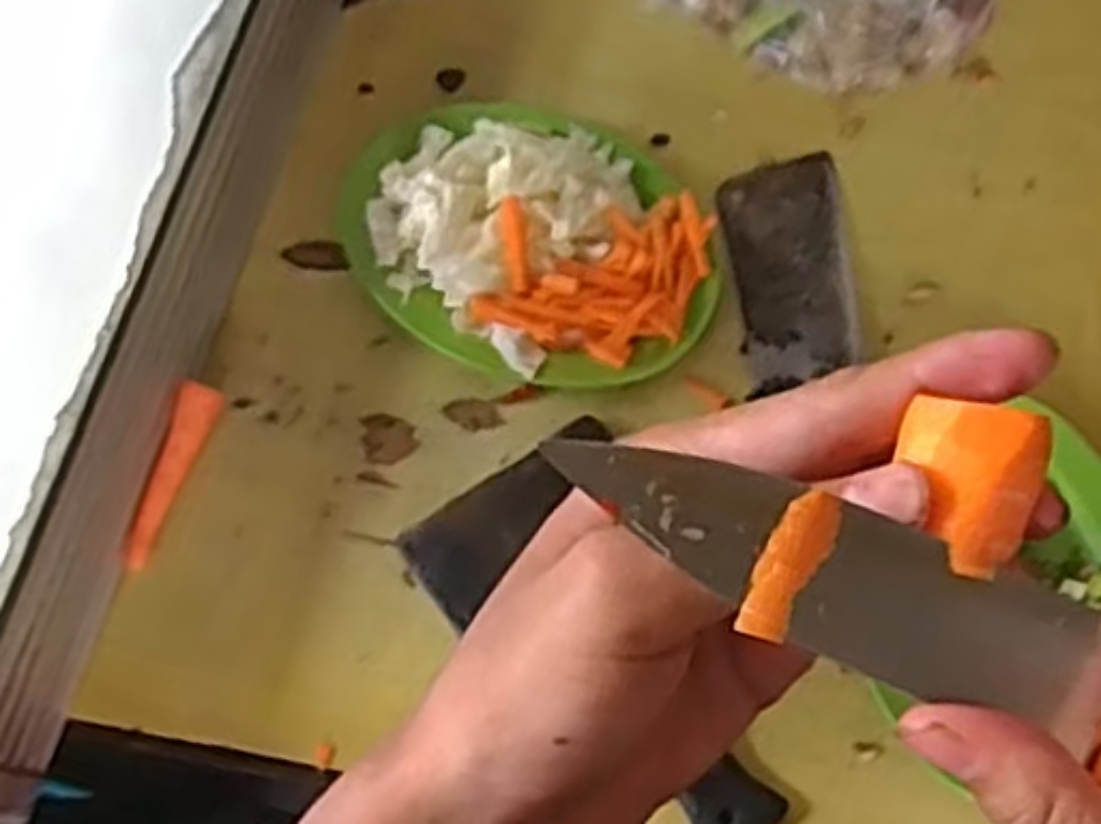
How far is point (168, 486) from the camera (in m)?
0.736
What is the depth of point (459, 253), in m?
0.778
